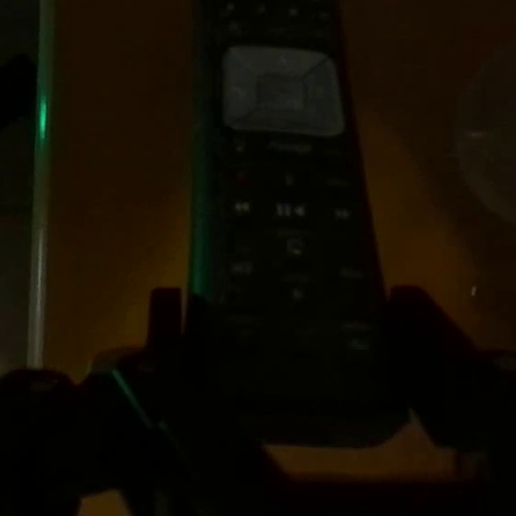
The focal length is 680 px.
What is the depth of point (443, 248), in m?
0.34
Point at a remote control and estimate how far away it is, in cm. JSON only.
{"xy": [286, 278], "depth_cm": 15.5}
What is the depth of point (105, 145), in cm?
31.5
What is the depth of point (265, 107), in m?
0.18
